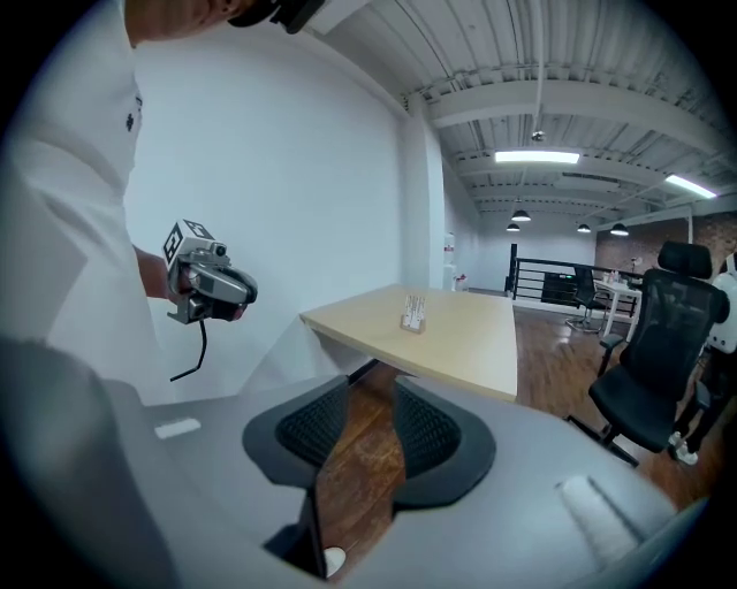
Range to point (248, 188)? Answer in a sentence.
Answer: I'd say 657 mm.
Please tell me the depth of point (265, 314) as seen from the camera. Tell me briefly.
Answer: Close to 809 mm.
How far is point (312, 148) to point (290, 390)? Tell me briefly.
Answer: Around 1245 mm, point to point.
Where along the depth axis is point (312, 148), counting from the camera? Tell me briefly.
Answer: About 854 mm from the camera.
Quick one: depth of point (328, 269)? Answer in a sentence.
Answer: That's 1083 mm.
Which is closer to the camera if you compare point (266, 265) and point (290, 390)? Answer in a sentence.
Answer: Point (290, 390) is nearer.
Camera distance of point (265, 146)? Tell me briefly.
Answer: 658 mm from the camera.
Now find how far point (266, 265) is from point (265, 314). Tell me briefly.
Answer: Straight line: 252 mm.
